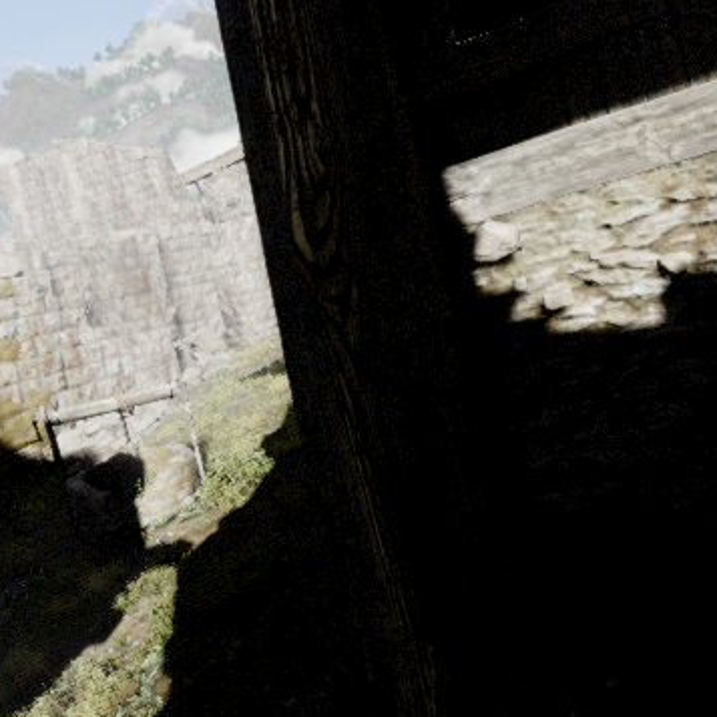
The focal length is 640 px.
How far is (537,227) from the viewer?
431cm

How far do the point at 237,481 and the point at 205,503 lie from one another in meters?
0.85

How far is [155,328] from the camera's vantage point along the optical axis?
17.7 meters

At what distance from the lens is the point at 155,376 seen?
57.6 ft

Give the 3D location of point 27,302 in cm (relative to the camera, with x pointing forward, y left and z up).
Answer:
(1503, 771, 132)

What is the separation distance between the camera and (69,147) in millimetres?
32074

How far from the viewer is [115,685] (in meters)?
5.75

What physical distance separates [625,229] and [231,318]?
18.2 meters

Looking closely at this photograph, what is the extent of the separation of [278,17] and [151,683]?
5.53m

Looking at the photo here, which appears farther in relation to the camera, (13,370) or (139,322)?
(139,322)

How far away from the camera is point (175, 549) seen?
847 cm

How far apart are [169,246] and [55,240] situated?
12929mm

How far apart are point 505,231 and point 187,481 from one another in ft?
24.7

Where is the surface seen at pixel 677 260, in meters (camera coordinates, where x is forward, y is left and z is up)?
(4.08, -2.04, 0.63)

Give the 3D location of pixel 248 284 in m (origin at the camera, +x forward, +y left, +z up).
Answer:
(20.89, 3.59, 2.42)

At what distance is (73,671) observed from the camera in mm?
6703

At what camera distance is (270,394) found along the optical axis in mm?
14149

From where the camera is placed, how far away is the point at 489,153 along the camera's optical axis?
4284mm

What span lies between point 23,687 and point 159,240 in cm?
2021
